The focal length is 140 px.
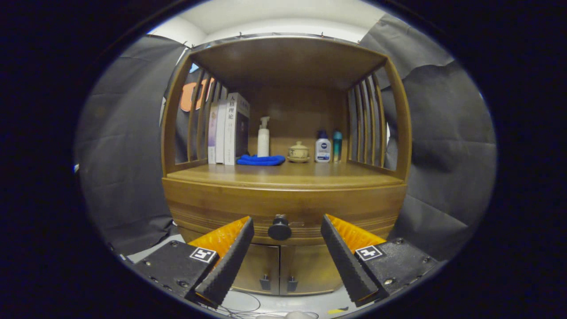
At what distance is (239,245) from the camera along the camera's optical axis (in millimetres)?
91

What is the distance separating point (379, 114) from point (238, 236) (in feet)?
1.430

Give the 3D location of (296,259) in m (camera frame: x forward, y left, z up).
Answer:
(0.242, -0.020, -0.251)

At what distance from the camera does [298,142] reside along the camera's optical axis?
54.0 centimetres

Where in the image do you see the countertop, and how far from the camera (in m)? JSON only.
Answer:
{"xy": [283, 175], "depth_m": 0.314}

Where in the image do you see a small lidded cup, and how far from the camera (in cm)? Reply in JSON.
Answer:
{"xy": [298, 152], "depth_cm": 51.4}

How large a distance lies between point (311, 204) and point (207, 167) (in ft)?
0.992

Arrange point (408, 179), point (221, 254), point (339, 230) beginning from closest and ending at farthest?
1. point (221, 254)
2. point (339, 230)
3. point (408, 179)

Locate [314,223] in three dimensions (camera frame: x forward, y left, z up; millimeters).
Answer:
(231, -49, -129)

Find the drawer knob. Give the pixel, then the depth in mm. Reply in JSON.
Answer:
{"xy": [279, 228], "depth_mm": 193}

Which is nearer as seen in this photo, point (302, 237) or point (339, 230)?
point (339, 230)

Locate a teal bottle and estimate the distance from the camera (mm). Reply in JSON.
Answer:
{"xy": [337, 145], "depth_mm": 566}

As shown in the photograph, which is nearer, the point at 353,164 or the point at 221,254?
the point at 221,254

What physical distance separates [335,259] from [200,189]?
25.0 cm

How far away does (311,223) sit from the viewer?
0.759 feet

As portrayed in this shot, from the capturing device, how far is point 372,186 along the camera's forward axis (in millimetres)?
233

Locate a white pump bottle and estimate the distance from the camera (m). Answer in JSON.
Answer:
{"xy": [263, 138], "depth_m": 0.531}

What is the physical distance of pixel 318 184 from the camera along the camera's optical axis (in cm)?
24.0

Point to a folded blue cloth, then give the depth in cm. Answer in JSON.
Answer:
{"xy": [261, 160], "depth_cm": 44.1}

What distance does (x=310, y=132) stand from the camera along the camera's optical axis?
1.917 feet

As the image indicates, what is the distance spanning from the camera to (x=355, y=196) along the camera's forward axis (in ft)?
0.742

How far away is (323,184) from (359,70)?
0.441 meters

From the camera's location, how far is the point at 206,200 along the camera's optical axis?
229mm
